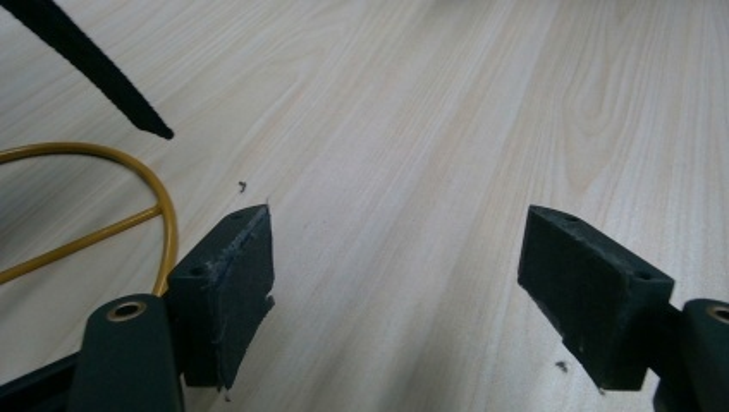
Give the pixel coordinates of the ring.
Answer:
(164, 215)

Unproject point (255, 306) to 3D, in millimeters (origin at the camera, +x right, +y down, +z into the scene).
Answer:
(-25, 23, 86)

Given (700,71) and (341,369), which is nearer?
(341,369)

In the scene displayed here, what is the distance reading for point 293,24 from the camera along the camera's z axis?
0.26m

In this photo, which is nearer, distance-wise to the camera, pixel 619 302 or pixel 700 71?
pixel 619 302

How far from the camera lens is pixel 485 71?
0.22 m

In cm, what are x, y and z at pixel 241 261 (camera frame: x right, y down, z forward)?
(-2.5, 1.1, 7.7)

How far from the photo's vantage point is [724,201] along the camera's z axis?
162 mm

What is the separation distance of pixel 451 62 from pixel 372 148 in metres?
0.08

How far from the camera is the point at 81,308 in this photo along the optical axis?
147mm

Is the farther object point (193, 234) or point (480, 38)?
point (480, 38)

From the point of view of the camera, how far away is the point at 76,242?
16.1 centimetres

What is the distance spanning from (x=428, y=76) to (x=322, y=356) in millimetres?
164

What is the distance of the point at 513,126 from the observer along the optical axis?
0.631 ft

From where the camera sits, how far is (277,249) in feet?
0.52

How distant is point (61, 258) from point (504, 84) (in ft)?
0.77

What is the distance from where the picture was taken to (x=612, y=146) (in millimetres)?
182
